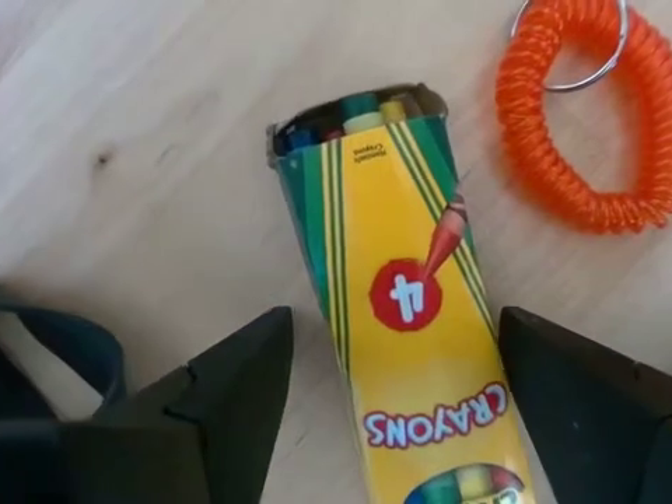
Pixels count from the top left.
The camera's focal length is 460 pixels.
Operator: Which direction, left or right, would a camera pan that heads away from the orange coil?
Robot: left
Operator: If the arm reached for the image centre instead of the orange coil, which way would it be off from the orange coil, left or right?
Robot: left
